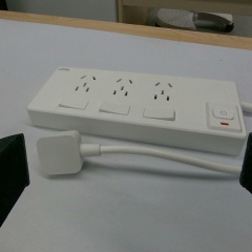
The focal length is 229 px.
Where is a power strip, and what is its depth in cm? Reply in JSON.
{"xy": [137, 107], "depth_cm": 22.7}
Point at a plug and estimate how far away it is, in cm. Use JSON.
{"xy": [58, 152], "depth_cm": 19.0}
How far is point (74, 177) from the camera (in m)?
0.202
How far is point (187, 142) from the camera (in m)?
0.210
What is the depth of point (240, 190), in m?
0.185
